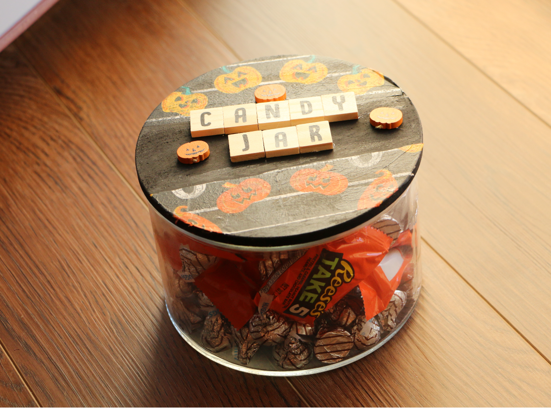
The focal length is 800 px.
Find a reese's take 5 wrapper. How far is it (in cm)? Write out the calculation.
Location: (323, 275)
Edge pixels: (260, 311), (390, 237)
Size in the image = sqrt((390 - 260)^2 + (311 - 237)^2) = 150 px
Actual size: about 8.5 cm
Distance from the camera = focal length * actual size / size in the image = 800 * 8.5 / 150 = 45.3 cm
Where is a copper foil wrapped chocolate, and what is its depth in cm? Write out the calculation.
Location: (269, 328)
Edge pixels: (248, 326), (290, 329)
Size in the image = sqrt((290 - 248)^2 + (329 - 326)^2) = 42 px
Actual size: about 2.4 cm
Distance from the camera = focal length * actual size / size in the image = 800 * 2.4 / 42 = 45.7 cm
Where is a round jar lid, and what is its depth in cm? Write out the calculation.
Location: (281, 179)
Edge pixels: (138, 174), (420, 141)
Size in the image = sqrt((420 - 138)^2 + (174 - 141)^2) = 284 px
Actual size: about 16.0 cm
Distance from the camera = focal length * actual size / size in the image = 800 * 16.0 / 284 = 45.1 cm
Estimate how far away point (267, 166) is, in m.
0.454
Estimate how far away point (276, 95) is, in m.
0.487
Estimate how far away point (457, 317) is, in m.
0.514
